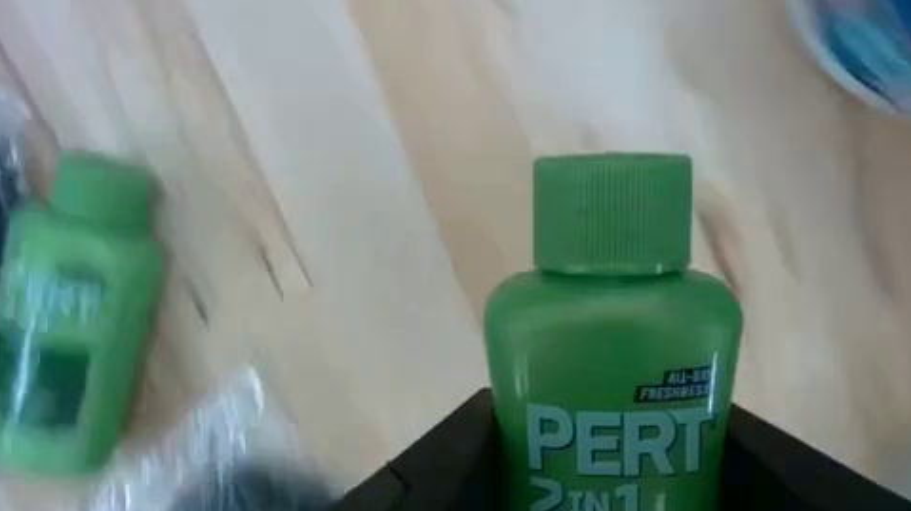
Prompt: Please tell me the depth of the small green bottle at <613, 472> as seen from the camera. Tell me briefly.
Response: The small green bottle at <613, 472> sits about 3.1 in away.

